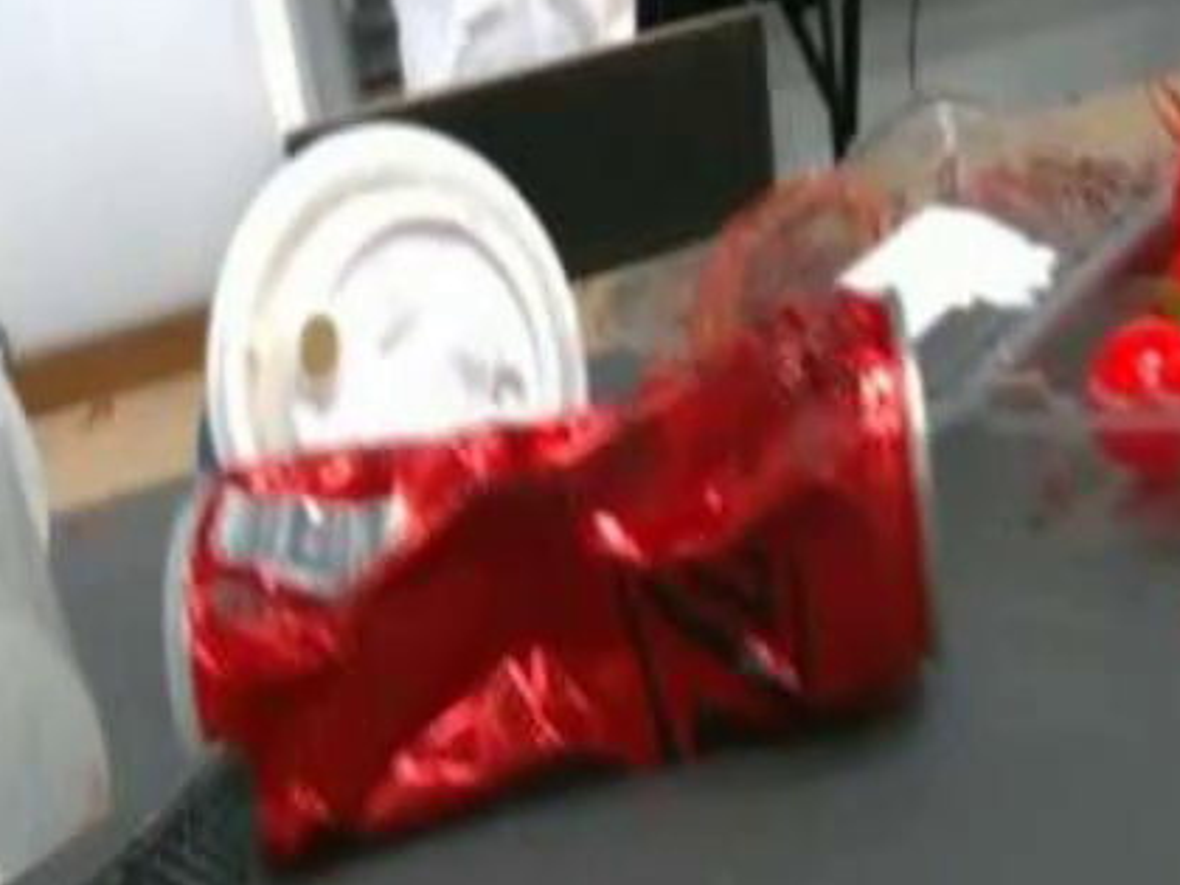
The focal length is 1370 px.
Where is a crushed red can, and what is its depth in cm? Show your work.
Location: (434, 625)
Edges: (191, 691), (925, 480)
Size in pixels = √((925 − 191)² + (691 − 480)²) = 764 px
Actual size ≈ 12.6 cm
Distance from the camera = focal length × actual size ÷ size in pixels = 1370 × 12.6 ÷ 764 = 22.6 cm
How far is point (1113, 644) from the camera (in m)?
0.262
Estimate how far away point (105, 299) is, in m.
0.687
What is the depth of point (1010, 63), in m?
2.842
